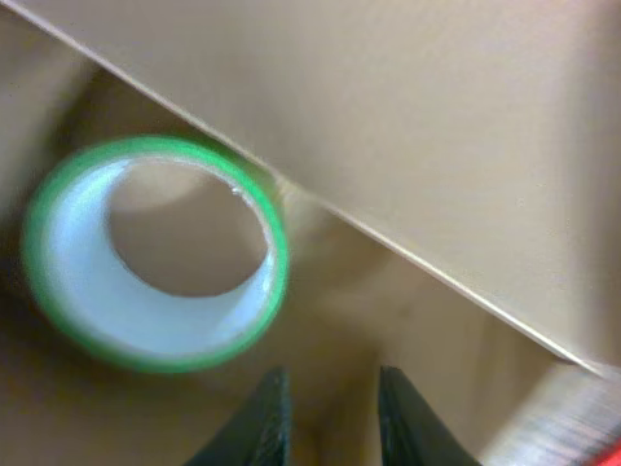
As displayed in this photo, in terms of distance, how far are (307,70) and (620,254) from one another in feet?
0.40

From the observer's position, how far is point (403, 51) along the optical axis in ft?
0.37

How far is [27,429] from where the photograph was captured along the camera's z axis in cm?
16.2

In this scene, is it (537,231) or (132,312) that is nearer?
(537,231)

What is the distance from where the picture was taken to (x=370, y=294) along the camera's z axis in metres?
0.22

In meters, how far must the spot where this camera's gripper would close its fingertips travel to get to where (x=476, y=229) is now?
0.06

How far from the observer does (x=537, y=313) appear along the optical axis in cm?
12.4

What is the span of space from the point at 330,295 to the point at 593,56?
154mm

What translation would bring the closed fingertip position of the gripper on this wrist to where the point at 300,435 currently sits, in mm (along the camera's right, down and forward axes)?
(-11, 84, 150)

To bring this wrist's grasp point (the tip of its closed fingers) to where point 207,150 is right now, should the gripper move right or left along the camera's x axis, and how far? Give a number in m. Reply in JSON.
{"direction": "left", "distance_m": 0.041}

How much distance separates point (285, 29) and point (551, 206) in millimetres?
96

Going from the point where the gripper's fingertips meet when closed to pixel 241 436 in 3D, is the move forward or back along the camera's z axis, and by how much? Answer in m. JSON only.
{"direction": "back", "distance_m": 0.032}

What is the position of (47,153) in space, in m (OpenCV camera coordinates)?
(-0.116, -0.035, 0.191)

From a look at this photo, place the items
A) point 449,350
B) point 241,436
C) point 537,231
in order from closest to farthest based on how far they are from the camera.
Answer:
point 241,436
point 537,231
point 449,350

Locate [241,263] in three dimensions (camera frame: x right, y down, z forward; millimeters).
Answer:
(-34, 15, 214)

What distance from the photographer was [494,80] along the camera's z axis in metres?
0.12

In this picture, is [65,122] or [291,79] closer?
[291,79]

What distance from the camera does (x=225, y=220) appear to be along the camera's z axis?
0.21m

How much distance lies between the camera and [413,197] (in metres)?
0.11

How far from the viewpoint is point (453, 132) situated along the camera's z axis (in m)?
0.12

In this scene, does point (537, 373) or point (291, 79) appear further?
point (537, 373)

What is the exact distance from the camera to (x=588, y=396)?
0.844 feet

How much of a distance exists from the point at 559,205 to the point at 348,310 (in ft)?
0.41

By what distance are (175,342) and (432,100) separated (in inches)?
5.49

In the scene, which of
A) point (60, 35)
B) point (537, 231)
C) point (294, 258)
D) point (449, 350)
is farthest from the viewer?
point (294, 258)

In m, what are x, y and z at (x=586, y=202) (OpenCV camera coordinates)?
(0.092, -0.010, 0.134)

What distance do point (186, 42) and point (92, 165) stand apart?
7.3cm
